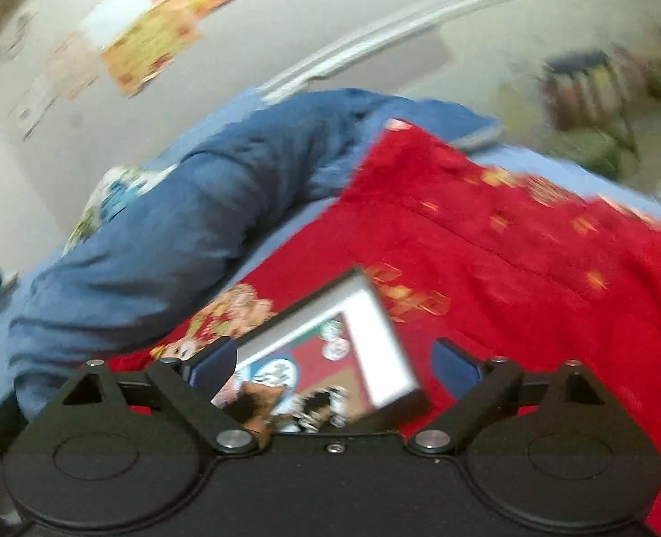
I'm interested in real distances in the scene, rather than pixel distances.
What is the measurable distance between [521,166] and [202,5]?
1.199 metres

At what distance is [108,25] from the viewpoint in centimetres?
85.3

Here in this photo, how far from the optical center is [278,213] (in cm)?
86.4

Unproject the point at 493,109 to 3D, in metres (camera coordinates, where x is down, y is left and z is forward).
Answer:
(-0.659, -0.677, 1.175)

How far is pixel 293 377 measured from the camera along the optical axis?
0.396 meters

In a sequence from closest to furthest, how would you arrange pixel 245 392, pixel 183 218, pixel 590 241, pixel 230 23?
1. pixel 590 241
2. pixel 245 392
3. pixel 183 218
4. pixel 230 23

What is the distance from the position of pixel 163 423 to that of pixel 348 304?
15.25 inches

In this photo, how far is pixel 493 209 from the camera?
0.417 meters

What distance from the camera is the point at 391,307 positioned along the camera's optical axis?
15.53 inches

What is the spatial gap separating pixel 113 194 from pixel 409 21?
1.214 metres

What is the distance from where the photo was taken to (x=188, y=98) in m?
1.066

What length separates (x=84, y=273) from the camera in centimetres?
63.8

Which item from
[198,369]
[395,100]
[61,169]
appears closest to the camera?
[198,369]

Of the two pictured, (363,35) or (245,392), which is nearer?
(245,392)

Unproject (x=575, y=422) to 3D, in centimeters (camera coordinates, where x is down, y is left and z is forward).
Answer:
(3.3, -5.1, 5.1)

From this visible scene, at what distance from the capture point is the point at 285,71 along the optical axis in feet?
3.498

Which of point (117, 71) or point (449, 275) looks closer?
point (449, 275)

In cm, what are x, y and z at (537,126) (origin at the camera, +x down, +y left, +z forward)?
(-63.6, -93.2, 121.6)

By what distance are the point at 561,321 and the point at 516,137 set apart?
4.313 ft

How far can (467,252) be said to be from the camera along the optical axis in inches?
15.58

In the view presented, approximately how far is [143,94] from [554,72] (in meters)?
1.577

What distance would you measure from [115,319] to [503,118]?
1533 millimetres
